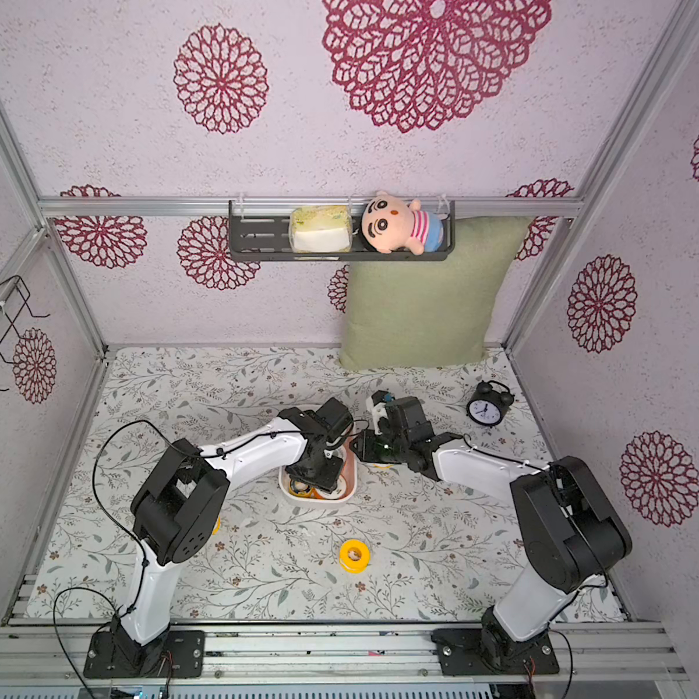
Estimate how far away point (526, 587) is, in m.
0.581
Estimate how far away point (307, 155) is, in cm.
89.1
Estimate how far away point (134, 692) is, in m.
0.730
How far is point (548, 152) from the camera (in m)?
0.903
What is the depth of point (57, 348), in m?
1.062
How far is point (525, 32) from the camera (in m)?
0.743
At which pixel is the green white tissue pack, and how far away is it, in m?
(315, 229), 0.913 m
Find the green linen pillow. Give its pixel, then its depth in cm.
(397, 313), 103.5 cm
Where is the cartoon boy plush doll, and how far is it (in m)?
(391, 224), 0.861 m
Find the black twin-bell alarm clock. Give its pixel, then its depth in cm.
(486, 405), 103.3 cm
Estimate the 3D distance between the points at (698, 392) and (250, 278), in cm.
92.3
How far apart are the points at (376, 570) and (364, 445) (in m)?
0.247
